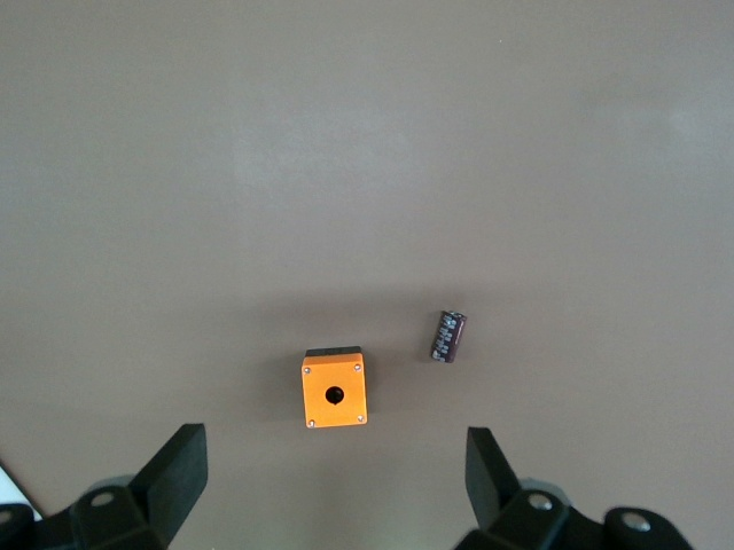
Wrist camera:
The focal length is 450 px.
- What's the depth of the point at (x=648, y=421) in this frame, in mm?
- 613 mm
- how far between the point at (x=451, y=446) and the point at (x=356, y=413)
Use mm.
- 164 mm
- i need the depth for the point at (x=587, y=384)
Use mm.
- 601 mm
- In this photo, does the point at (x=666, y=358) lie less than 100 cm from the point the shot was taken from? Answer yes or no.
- Yes
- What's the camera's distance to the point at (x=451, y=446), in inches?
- 23.7 in
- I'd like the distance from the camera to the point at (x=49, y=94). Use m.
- 0.512 m
